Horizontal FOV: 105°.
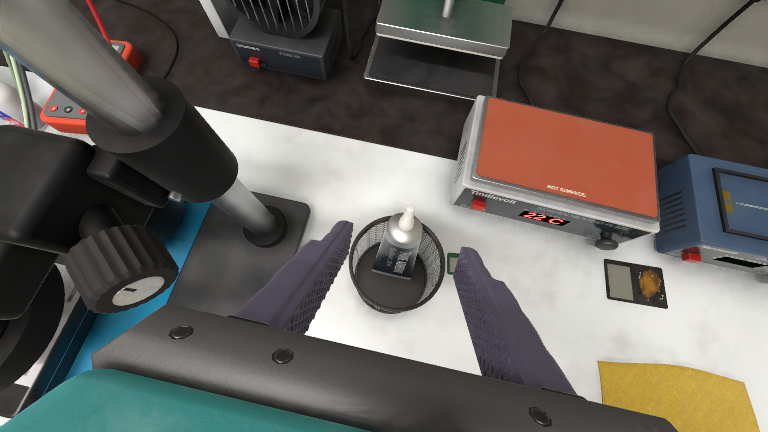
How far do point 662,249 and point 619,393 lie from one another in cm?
17.4

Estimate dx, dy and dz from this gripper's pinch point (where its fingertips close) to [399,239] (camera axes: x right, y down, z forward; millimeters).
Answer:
(-1, -5, 29)

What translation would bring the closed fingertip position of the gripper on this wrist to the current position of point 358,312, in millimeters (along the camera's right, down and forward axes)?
(-42, 83, 121)

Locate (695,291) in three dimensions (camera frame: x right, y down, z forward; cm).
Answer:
(36.8, 8.9, 35.0)

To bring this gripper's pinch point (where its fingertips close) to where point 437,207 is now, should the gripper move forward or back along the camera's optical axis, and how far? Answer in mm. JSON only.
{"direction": "forward", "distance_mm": 166}

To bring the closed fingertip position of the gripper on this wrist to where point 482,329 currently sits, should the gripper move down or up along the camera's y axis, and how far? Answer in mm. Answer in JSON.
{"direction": "down", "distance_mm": 27}

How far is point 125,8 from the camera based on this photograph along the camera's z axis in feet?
1.522

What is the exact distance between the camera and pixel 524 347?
0.105 meters

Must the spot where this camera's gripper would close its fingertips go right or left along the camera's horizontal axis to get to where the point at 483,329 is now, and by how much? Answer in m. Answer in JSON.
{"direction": "right", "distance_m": 0.030}

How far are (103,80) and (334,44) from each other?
0.359 meters

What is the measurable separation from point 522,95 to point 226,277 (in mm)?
464

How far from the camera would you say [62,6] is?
0.336 ft

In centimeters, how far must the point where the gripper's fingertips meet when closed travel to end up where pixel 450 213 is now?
18.0

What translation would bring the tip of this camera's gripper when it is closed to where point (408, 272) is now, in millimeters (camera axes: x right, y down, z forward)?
(12, 37, 111)

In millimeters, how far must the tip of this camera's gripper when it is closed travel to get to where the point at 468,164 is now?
163

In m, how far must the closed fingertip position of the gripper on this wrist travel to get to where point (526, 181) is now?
0.180

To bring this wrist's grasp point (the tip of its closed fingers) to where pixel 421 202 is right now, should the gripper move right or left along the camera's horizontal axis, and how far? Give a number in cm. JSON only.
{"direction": "right", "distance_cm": 3.4}

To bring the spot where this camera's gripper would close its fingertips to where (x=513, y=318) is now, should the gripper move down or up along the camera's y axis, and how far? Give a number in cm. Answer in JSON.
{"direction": "down", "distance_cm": 1.9}

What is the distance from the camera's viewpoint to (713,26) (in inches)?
17.30

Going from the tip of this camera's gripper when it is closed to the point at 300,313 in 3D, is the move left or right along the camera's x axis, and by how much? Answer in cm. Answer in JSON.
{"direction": "left", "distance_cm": 4.5}
